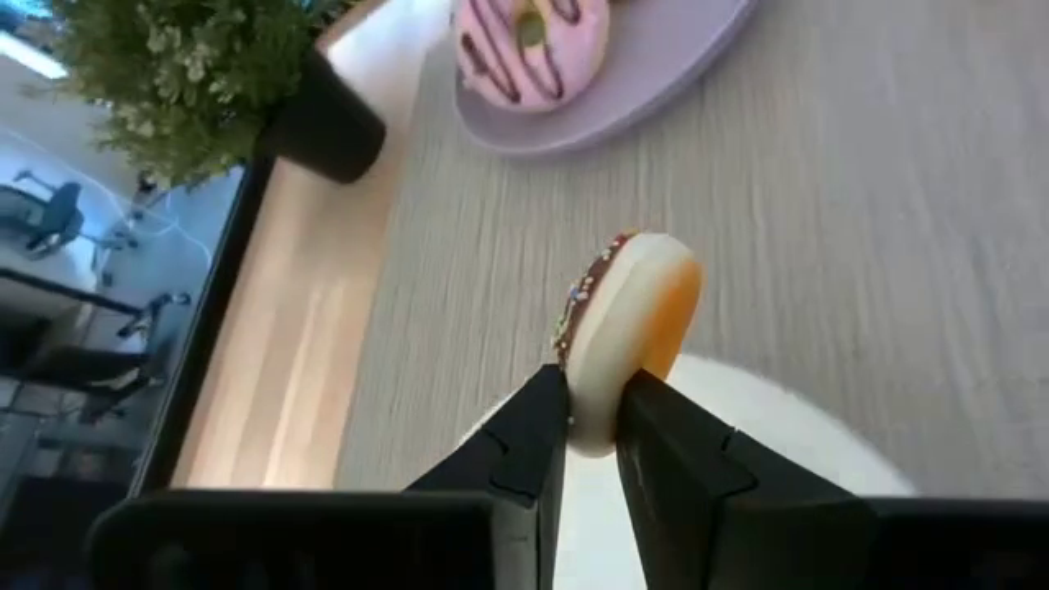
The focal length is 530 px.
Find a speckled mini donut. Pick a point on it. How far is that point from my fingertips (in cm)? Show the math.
Where the fingertips would meet: pixel (578, 393), depth: about 11.0 cm
Speckled mini donut: pixel (631, 304), depth: about 9.5 cm
Ahead = object depth - fingertip depth = 9.5 - 11.0 = -1.5 cm
Right of the fingertips: about 0.8 cm
Down from the fingertips: about -1.9 cm
Straight-line distance = sqrt(ahead^2 + right^2 + down^2) = sqrt((-1.5)^2 + 0.8^2 + (-1.9)^2) = 2.5 cm
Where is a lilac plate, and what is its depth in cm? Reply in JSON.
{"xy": [672, 33], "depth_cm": 25.7}
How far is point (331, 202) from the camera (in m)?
0.44
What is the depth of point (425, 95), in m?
0.40
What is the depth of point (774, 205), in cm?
19.6
